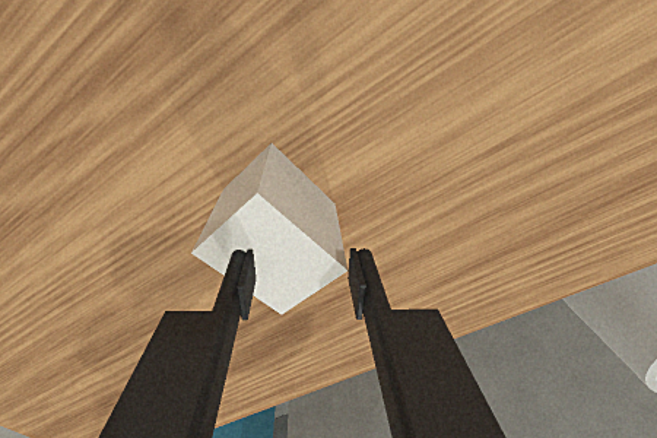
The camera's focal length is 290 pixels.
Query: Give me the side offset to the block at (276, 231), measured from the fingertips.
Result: Left: 0.9 centimetres.
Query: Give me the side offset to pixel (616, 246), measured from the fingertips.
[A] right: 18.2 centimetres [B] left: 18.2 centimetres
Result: A
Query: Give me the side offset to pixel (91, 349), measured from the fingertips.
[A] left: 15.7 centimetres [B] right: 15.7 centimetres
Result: A
